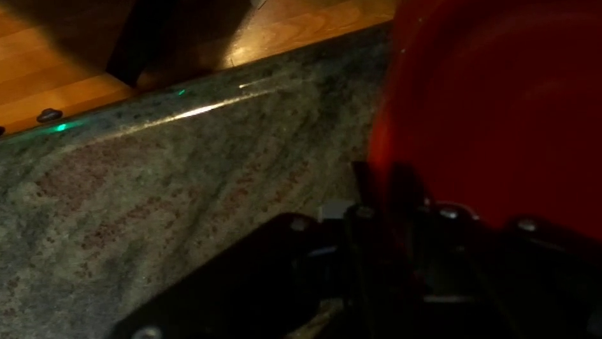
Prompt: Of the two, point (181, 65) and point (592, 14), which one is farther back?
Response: point (181, 65)

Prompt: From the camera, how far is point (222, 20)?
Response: That's 112.8 centimeters.

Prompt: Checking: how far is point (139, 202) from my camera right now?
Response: Point (139, 202) sits about 27.1 centimeters away.

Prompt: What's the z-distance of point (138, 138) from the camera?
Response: Looks like 26.0 centimeters.

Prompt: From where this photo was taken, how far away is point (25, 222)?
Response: Somewhere near 27.6 centimeters.

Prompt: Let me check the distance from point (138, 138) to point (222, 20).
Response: roughly 94.1 centimeters

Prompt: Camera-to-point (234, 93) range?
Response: About 25.4 centimeters from the camera.

